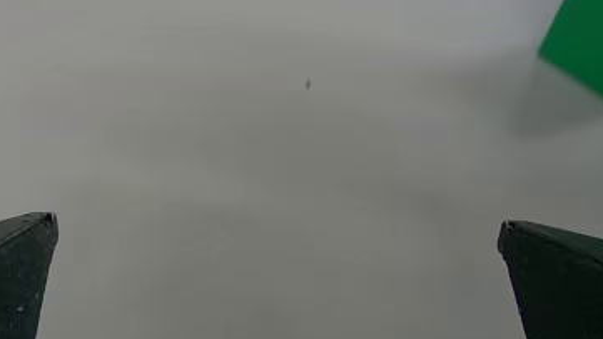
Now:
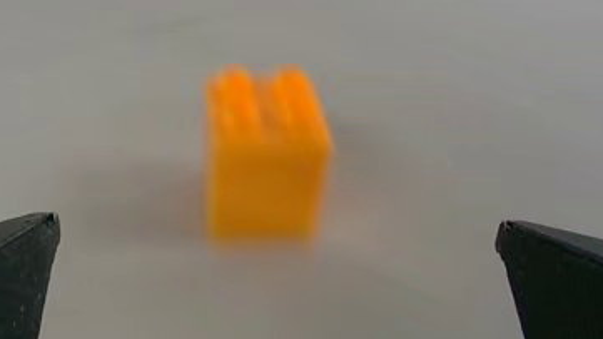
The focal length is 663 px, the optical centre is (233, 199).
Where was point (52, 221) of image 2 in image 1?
on the gripper
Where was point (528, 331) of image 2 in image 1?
on the gripper
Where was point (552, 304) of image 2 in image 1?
on the gripper
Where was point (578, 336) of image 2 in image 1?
on the gripper
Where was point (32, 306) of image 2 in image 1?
on the gripper
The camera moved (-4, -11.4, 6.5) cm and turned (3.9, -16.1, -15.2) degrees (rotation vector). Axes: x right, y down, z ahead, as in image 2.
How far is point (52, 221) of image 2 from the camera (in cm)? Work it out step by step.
In image 1: it moves with the camera, so can't triangulate
Depth by eye ≈ 10.1 cm
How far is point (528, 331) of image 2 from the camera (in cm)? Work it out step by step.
In image 1: it moves with the camera, so can't triangulate
Depth by eye ≈ 9.3 cm
